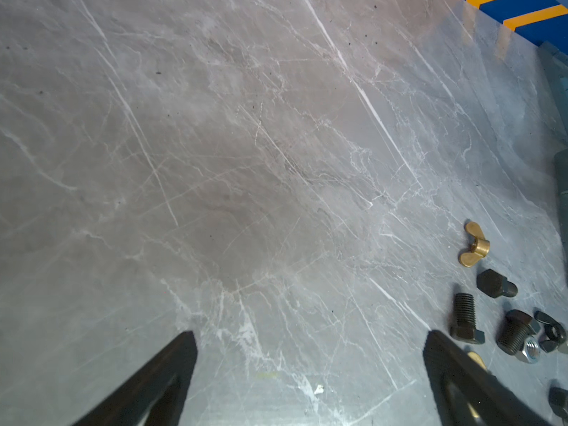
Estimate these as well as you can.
If a tag for the gripper must sit beside it facing away from the black hex nut at (x=564, y=405), should it go on the gripper's right or left side? Answer in JSON. Answer: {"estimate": "left"}
If this photo were placed immediately to the left of another photo, would the brass wing nut at (x=479, y=249) be closer to the join than to this photo's outer edge? Answer in JSON. Answer: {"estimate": "yes"}
Which side of the image centre has room free of the black hex nut at (x=564, y=405), left or right? Answer in JSON. Answer: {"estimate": "left"}
If pixel rows were numbered from the bottom of the photo upward, which of the brass wing nut at (x=479, y=249) or the black hex nut at (x=564, y=405) would sit on a lower-numbered row? Answer in JSON. Answer: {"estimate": "the black hex nut"}
